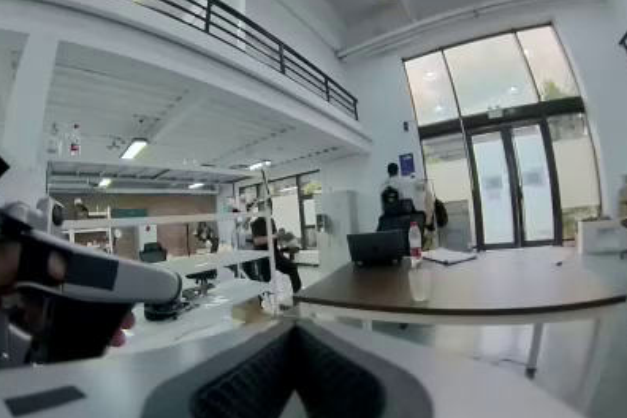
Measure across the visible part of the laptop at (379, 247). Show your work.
Real size: about 31.1 cm
Edge pixels: (349, 247), (404, 247)
Apparent size = 404 - 349 = 55 px
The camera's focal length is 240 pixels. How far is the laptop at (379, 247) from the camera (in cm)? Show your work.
Distance = focal length * real size / apparent size = 240 * 31.1 / 55 = 135.7 cm
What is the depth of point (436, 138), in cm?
445.0
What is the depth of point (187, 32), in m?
1.771
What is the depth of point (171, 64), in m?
1.745
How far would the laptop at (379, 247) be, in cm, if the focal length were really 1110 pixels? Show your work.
Distance = focal length * real size / apparent size = 1110 * 31.1 / 55 = 627.7 cm
